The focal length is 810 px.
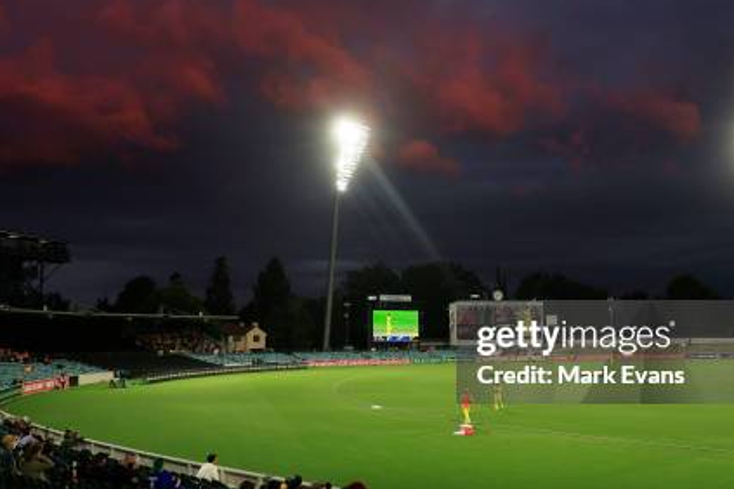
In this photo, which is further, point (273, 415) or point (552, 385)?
point (552, 385)

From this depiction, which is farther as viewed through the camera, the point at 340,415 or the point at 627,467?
the point at 340,415

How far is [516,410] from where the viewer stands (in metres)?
38.1

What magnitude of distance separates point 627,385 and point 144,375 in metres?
35.5

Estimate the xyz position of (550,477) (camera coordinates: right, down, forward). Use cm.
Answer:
(484, 614, 2152)

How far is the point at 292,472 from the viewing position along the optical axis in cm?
2239

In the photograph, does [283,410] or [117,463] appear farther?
[283,410]

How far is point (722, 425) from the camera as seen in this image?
3215cm

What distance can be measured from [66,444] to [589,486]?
12.7 meters

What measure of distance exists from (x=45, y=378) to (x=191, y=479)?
3979cm

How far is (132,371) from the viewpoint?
63026 mm

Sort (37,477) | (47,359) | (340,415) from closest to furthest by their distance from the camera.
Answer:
(37,477)
(340,415)
(47,359)

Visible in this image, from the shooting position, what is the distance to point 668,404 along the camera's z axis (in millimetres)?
40688

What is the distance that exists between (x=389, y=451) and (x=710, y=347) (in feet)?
208

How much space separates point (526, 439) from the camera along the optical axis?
28.6 m

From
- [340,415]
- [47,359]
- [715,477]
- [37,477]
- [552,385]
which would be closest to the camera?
[37,477]

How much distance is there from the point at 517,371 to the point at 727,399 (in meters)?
11.0

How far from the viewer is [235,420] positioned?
34.7 meters

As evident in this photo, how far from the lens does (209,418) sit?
3549cm

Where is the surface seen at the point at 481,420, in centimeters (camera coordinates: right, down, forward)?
(479, 738, 3420)

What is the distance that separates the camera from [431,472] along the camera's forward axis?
22250 millimetres

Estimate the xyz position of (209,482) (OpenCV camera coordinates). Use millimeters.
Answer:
(-2863, 4325, 14777)

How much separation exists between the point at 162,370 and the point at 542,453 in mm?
46511
